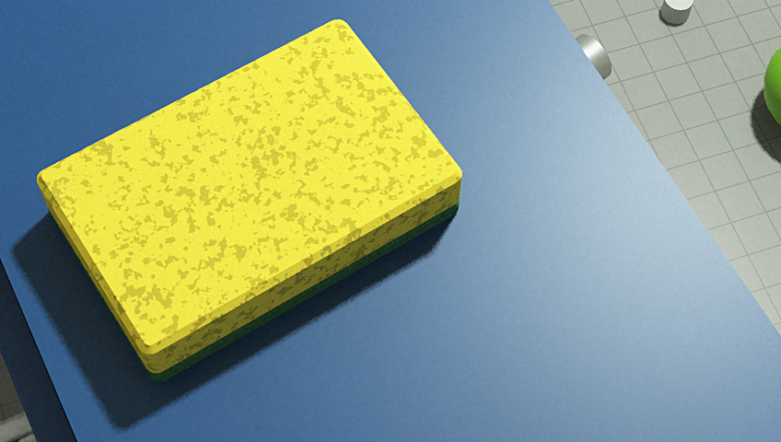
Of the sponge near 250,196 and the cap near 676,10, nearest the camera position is the sponge.
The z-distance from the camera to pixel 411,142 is 17.9 in.
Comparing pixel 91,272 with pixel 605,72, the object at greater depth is pixel 605,72.
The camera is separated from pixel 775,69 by 35.2 in.
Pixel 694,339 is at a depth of 17.7 in.
